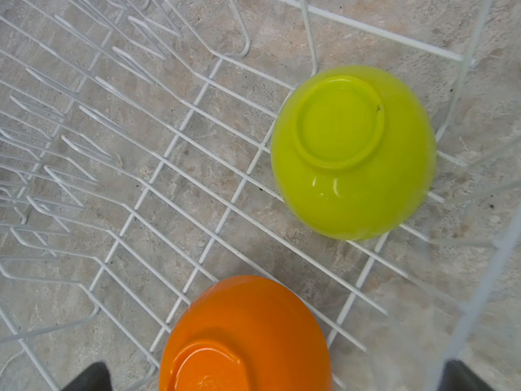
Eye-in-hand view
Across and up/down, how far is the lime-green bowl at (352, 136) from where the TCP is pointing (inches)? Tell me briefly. That's 1.7 in right and 1.0 in up.
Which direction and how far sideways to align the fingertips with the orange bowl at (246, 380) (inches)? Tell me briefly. For the orange bowl at (246, 380): 0.5 in left.
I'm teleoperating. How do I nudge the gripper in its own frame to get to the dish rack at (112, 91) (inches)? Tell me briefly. Should be 6.5 in left, 0.3 in up and 12.0 in forward.
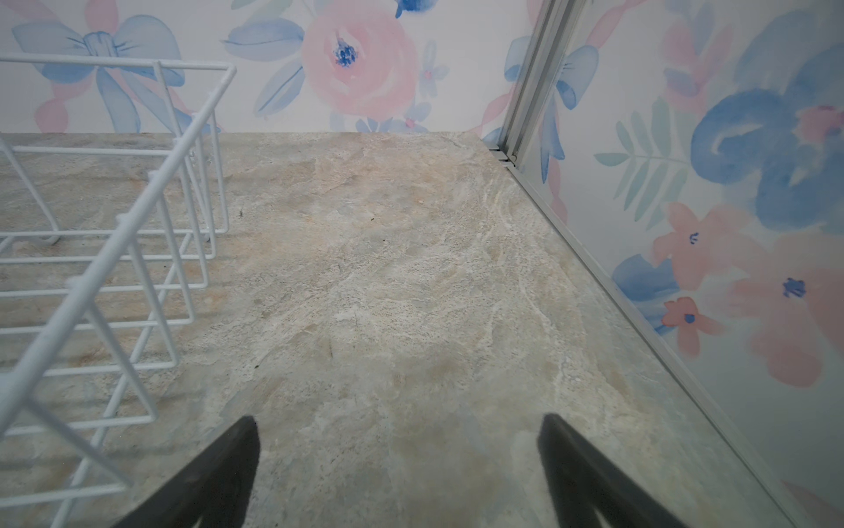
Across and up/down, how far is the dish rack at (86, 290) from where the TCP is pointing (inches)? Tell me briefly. That's 3.0 in left and 2.0 in up.
